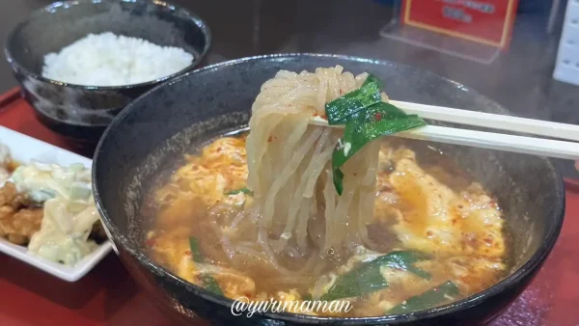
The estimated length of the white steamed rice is 3.5 inches.
